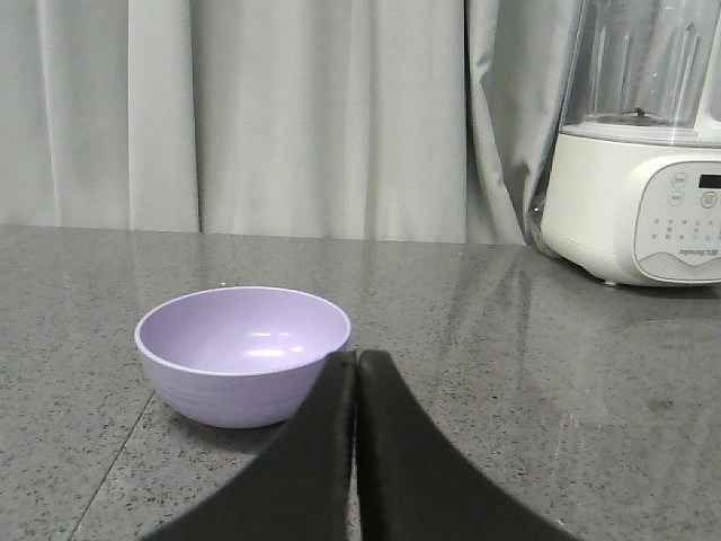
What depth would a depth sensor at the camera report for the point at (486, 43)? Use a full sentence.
The point at (486, 43) is at a depth of 738mm.
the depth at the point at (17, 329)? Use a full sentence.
The point at (17, 329) sits 470mm from the camera.
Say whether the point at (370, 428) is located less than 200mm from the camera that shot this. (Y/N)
Y
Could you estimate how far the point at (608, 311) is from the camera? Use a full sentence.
From the lens, the point at (608, 311) is about 583mm away.
